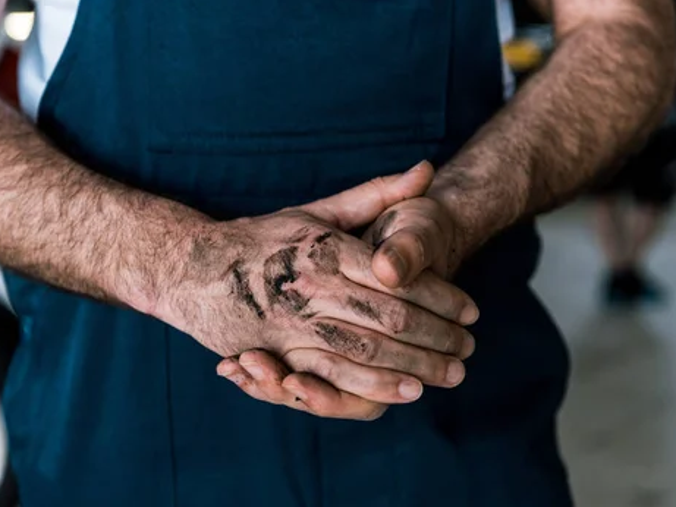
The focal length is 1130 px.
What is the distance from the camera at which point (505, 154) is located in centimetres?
108

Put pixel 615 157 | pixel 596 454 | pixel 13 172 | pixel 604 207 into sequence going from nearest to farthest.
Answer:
pixel 13 172, pixel 615 157, pixel 596 454, pixel 604 207

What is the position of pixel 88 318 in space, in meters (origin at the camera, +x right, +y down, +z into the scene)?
(-0.24, 0.06, 1.09)

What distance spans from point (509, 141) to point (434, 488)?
0.35 m

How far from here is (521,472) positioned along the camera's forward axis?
45.9 inches

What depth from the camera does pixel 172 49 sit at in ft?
3.42

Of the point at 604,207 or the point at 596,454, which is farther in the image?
the point at 604,207

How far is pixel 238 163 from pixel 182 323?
0.59 feet

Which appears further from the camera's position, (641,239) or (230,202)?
(641,239)

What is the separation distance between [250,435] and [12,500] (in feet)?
5.58

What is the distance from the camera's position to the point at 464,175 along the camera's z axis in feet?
3.47

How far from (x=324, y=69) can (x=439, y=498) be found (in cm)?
43

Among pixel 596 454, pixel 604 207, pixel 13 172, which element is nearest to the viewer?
pixel 13 172

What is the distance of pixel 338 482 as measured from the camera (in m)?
1.09

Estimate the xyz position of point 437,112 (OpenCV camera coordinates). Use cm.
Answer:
(10, -14, 111)

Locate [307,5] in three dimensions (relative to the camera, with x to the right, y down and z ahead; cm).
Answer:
(-3, -23, 105)

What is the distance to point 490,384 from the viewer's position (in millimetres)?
1160

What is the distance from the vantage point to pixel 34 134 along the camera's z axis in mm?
1034

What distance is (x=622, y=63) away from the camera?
1.19 meters

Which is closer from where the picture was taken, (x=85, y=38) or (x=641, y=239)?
(x=85, y=38)

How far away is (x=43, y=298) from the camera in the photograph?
3.67ft

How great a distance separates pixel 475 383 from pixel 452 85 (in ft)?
0.99

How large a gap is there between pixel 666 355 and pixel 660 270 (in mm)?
1143
